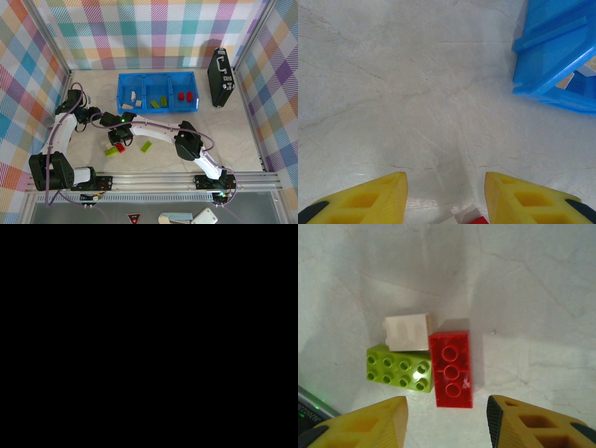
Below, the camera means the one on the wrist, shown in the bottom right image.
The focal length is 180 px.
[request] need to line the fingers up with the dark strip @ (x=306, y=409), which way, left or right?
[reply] left
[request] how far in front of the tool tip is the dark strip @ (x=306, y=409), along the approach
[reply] 9 cm
